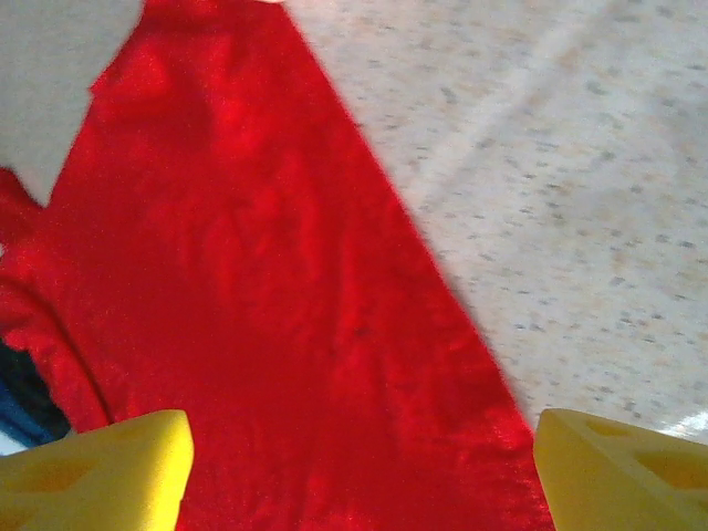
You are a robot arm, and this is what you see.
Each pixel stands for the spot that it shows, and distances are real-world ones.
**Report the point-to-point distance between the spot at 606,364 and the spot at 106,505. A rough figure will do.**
17 centimeters

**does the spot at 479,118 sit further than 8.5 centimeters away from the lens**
Yes

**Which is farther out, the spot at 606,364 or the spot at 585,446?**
The spot at 606,364

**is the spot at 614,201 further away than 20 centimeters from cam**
No

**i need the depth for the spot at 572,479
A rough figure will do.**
8 centimeters

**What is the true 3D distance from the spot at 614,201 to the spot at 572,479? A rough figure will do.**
11 centimeters

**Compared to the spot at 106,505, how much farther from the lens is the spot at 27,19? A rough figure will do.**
32 centimeters

